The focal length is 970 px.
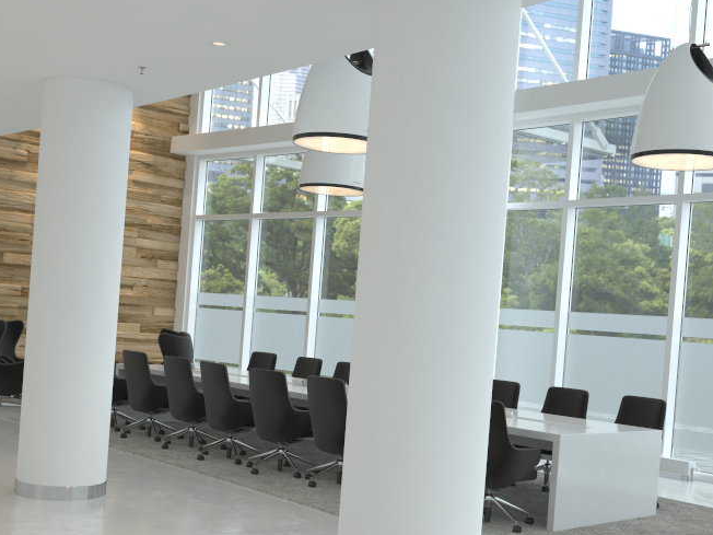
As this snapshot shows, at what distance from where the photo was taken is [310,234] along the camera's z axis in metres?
16.0

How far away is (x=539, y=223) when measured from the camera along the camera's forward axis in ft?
42.0

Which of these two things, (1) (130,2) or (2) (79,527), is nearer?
(1) (130,2)

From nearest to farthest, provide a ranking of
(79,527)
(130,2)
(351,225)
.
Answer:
(130,2), (79,527), (351,225)

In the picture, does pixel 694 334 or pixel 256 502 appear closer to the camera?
pixel 256 502

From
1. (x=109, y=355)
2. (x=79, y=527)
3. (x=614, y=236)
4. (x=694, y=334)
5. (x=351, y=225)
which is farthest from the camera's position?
(x=351, y=225)

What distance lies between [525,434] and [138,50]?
3.94m

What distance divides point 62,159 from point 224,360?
10.3m

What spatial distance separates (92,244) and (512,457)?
3454 millimetres

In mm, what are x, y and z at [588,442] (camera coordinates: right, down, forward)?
(1798, 1353, 7416)

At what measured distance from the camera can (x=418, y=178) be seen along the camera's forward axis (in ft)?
13.7

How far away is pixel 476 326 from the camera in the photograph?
4.21m

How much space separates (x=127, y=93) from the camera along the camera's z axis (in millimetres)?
7411

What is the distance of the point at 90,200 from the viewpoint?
717cm

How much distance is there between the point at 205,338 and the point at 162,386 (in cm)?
716

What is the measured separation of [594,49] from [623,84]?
1212 millimetres

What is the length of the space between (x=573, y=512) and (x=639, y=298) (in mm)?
4858

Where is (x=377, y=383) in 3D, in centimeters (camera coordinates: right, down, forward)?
(9, 50, 419)

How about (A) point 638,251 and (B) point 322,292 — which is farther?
(B) point 322,292

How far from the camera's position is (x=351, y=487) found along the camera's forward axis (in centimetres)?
425

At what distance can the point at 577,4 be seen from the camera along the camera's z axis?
500 inches

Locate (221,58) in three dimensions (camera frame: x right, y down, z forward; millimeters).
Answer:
(-874, -1346, 6392)

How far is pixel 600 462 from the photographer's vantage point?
7.54 meters
